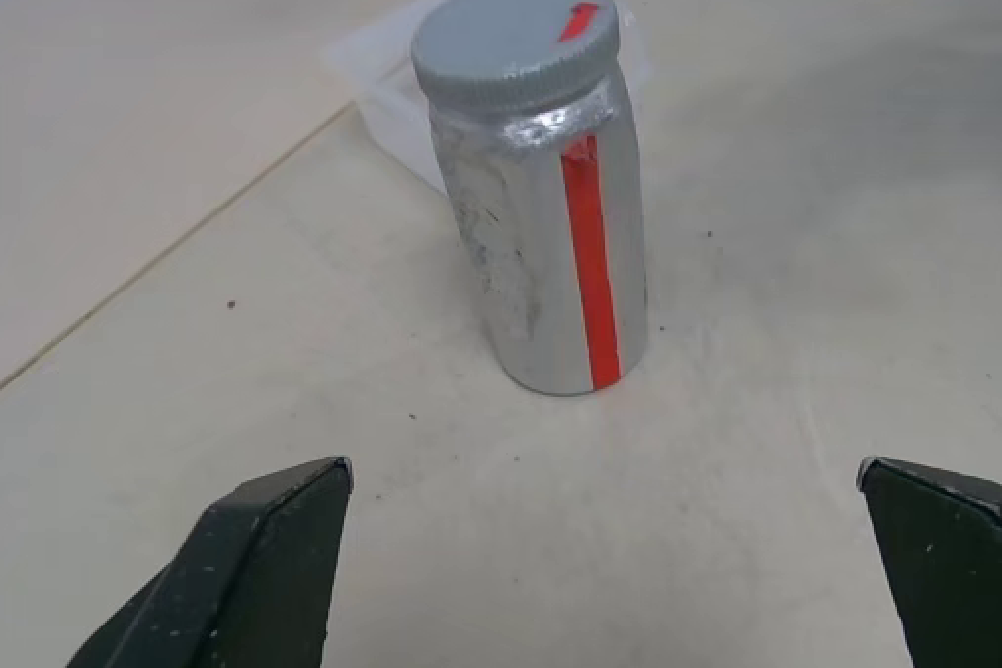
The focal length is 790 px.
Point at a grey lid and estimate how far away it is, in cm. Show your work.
Pixel: (518, 42)
Endpoints: (411, 58), (617, 29)
Span in the image = sqrt((617 - 411)**2 + (58 - 29)**2) = 208 px
Physical span ~ 4.8 cm
Depth = focal length * physical span / span in the image = 790 * 4.8 / 208 = 18.2 cm
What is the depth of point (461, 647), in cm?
20.7
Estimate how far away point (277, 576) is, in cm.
7.7
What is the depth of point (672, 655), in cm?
19.6
